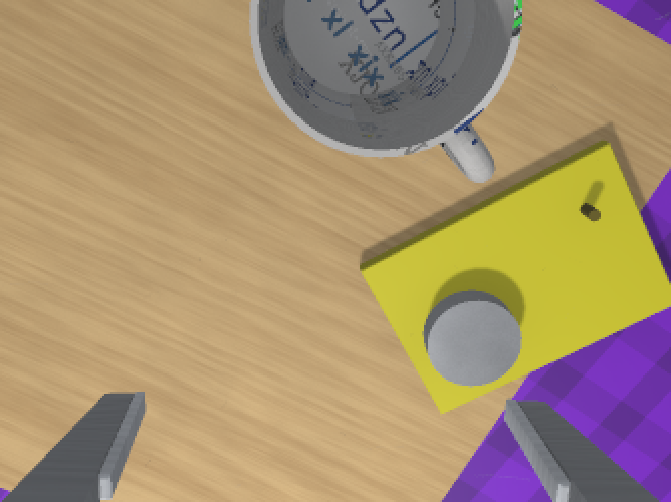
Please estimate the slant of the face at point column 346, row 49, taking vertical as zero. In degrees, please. 90°
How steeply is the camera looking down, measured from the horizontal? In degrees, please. 71°
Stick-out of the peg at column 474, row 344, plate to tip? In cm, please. 1.2 cm
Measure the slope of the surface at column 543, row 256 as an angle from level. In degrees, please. 0°
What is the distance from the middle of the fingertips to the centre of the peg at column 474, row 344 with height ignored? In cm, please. 9.4 cm
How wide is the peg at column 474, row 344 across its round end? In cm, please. 4.1 cm
